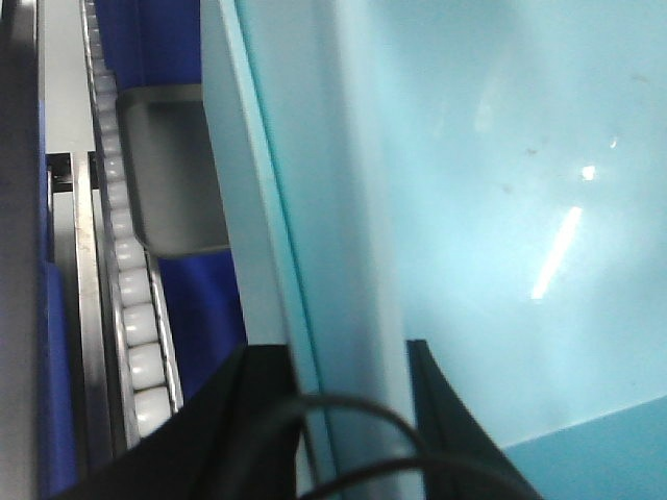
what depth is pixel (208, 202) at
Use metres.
0.490 m

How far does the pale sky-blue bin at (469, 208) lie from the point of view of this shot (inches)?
7.7 in

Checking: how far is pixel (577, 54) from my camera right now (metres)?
0.211 m

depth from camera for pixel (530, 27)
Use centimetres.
20.6 cm

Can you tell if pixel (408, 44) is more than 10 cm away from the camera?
yes

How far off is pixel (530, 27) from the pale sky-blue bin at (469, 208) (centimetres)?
7.8 cm

